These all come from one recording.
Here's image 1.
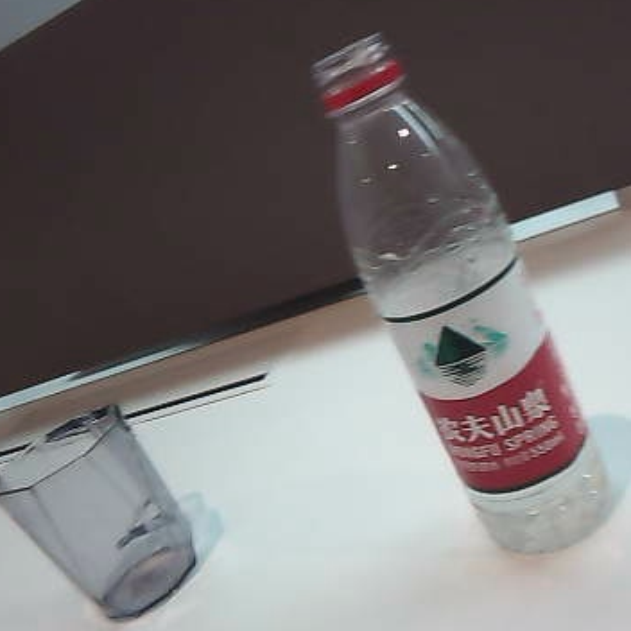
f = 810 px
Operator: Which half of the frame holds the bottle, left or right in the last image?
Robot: right
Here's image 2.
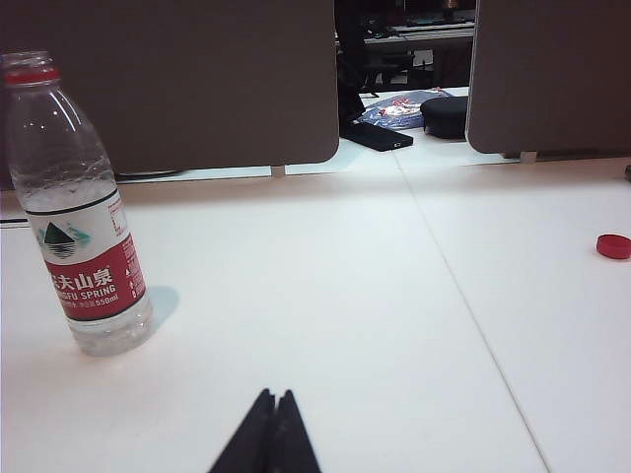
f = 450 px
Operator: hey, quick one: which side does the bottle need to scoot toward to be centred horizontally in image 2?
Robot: right
